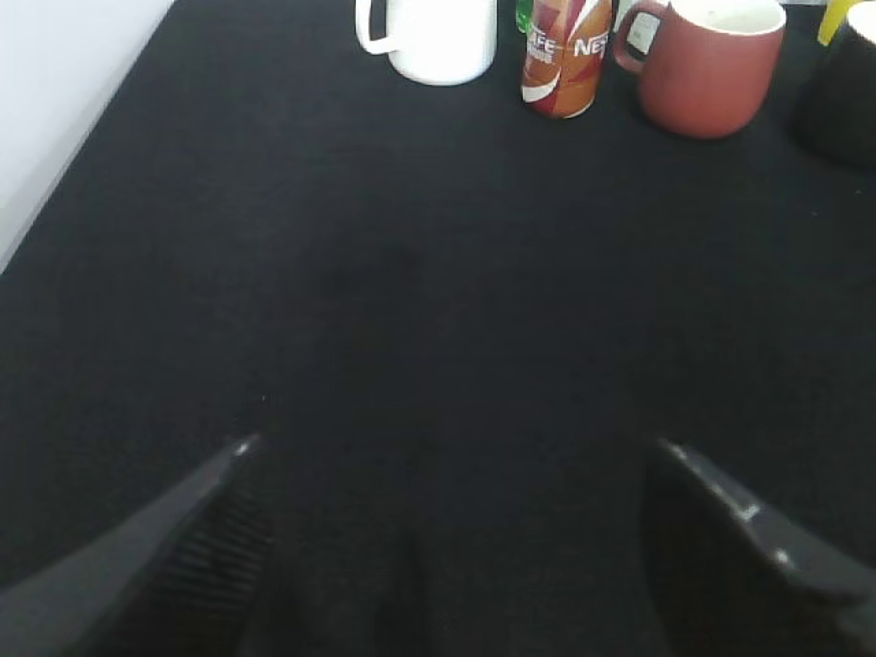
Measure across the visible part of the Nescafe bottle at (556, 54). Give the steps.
Actual size ≈ 5.6 cm
Opposite edges: (526, 50), (603, 62)
Size in the image = √((603 - 526)² + (62 - 50)²) = 78 px
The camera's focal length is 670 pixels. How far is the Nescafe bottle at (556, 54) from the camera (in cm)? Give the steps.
Distance from the camera = focal length × actual size / size in the image = 670 × 5.6 / 78 = 48.1 cm
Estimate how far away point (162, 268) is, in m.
0.379
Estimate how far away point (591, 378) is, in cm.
33.2
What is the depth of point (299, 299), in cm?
36.5
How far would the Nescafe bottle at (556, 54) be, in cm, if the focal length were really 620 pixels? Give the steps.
Distance from the camera = focal length × actual size / size in the image = 620 × 5.6 / 78 = 44.5 cm
